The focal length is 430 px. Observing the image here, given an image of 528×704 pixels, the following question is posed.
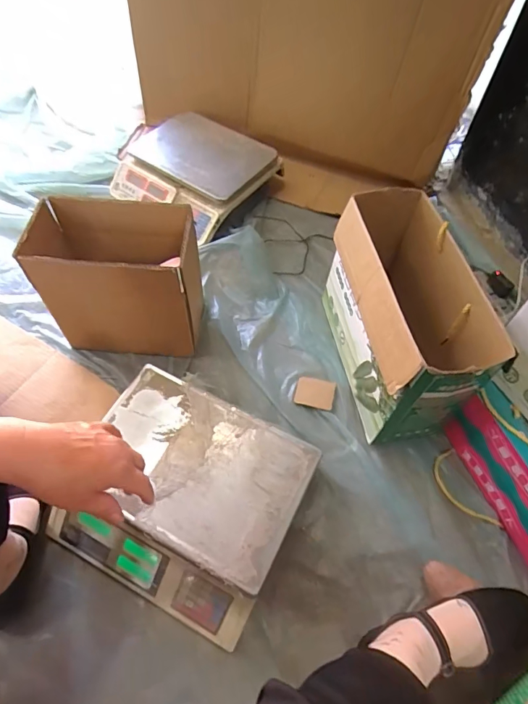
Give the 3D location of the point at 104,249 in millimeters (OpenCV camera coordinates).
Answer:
(-273, -176, 742)

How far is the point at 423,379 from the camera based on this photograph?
594mm

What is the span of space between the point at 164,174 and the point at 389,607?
41.11 inches

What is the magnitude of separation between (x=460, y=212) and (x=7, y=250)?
45.65 inches

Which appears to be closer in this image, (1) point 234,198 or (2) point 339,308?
(2) point 339,308

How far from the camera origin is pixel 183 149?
3.520 feet

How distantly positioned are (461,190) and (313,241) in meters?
0.444

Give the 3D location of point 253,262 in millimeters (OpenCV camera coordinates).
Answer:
(-25, -202, 991)

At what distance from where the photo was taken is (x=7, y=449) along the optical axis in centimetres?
32.4

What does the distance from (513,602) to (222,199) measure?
947mm

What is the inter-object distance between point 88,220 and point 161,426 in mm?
368

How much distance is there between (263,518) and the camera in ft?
2.027

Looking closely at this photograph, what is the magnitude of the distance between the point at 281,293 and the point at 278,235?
0.197 meters

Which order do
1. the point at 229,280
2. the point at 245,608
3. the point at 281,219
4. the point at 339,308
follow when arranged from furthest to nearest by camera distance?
the point at 281,219
the point at 229,280
the point at 339,308
the point at 245,608

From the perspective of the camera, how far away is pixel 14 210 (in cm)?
110.9

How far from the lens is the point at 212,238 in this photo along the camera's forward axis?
1062 millimetres

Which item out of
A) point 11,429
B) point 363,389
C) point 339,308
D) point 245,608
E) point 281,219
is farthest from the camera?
point 281,219

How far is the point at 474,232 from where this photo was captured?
1144 millimetres

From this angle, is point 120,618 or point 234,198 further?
point 234,198

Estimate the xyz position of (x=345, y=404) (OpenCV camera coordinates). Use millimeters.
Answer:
(156, 101, 839)

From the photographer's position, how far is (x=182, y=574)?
0.608 m

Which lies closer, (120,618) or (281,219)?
(120,618)

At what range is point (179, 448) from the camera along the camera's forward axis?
0.670 meters
